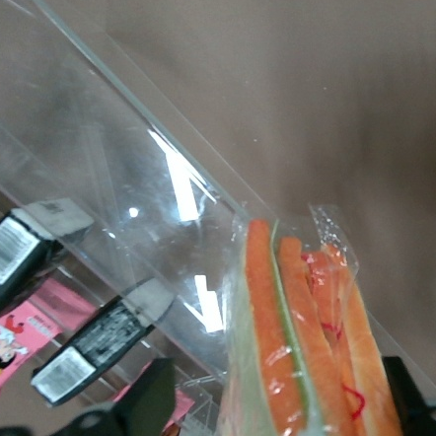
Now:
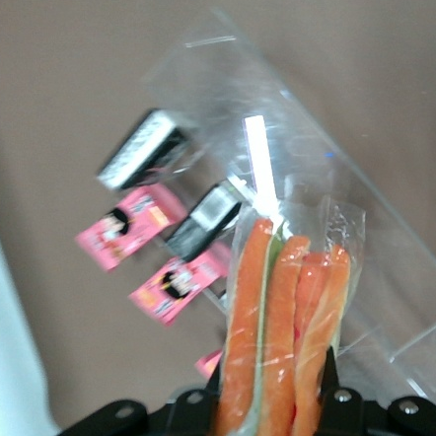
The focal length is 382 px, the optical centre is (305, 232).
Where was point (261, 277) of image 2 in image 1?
moved
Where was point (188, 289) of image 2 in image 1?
[12, 354]
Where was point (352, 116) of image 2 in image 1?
[238, 116]
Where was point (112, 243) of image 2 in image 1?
out of view
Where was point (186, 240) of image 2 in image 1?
out of view
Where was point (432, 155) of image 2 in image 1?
[338, 164]
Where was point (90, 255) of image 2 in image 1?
out of view
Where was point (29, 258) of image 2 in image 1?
out of view
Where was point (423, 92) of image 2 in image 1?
[324, 87]
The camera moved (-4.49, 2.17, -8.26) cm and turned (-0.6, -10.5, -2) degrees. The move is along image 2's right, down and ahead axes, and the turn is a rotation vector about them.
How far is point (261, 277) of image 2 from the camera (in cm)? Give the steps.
Match in image 1: it moved, so can't triangulate
Depth by eye ≈ 14.3 cm
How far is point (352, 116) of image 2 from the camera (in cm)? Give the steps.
Match in image 1: (238, 116)
Lens distortion: small
With the camera's turn undone = (238, 116) rotated by (0.6, 10.5, 2) degrees = (313, 112)
Parallax in x = 313 - 352 = -39 px
Pixels from centre = 313 - 305 = 8 px
Depth = (focal length * move right - pixels from centre * move ahead) / parallax = (382 * (-4.49) - 8 * (-8.26)) / (-39) = (-1715.18 - (-66.08)) / (-39) = -1649.1 / (-39) = 42.3 cm
